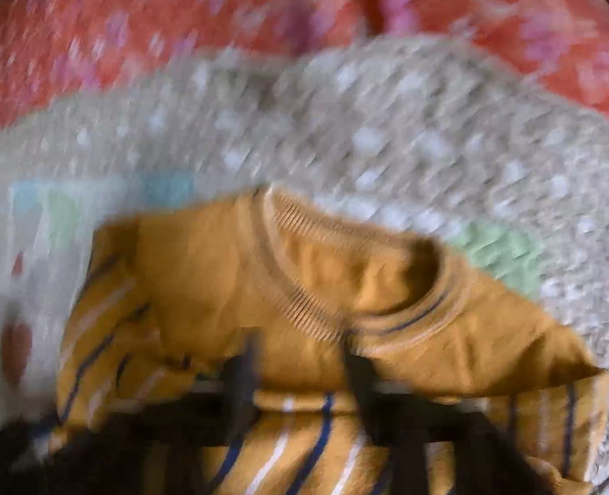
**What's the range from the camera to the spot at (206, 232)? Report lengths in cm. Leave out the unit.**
17.7

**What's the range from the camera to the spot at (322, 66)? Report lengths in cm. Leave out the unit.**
11.1

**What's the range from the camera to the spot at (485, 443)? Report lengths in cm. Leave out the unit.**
4.6

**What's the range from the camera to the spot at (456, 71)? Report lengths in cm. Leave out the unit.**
9.4

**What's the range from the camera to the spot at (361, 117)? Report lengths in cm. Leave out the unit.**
12.6

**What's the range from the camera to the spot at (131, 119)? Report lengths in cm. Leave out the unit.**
15.9

